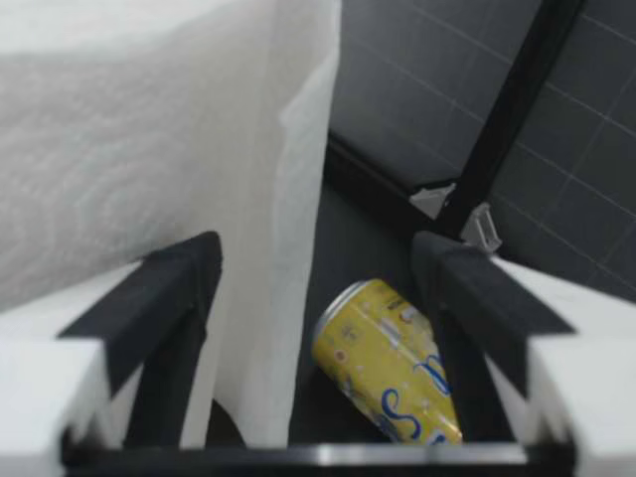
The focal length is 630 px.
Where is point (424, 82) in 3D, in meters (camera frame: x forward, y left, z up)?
(0.518, -0.090, 0.135)

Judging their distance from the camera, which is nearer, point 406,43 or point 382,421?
point 382,421

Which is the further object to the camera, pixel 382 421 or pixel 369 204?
pixel 369 204

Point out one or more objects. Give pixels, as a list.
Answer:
- loose sheet (282, 249)

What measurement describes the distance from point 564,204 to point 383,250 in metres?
0.142

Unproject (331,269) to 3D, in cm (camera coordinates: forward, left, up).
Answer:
(48.3, -1.2, -1.7)

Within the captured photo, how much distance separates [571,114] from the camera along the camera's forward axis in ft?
1.459

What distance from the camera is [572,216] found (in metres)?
0.475

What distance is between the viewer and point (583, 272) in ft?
1.602

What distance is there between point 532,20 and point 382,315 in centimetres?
22.9

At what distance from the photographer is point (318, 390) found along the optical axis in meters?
0.403

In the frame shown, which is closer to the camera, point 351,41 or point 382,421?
point 382,421

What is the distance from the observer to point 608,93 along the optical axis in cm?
42.1

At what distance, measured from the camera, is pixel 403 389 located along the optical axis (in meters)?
0.363

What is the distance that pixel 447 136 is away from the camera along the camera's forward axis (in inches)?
20.58

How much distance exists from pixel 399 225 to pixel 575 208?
14.1 centimetres

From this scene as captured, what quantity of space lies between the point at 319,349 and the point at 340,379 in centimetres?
2.3

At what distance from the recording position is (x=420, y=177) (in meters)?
0.562
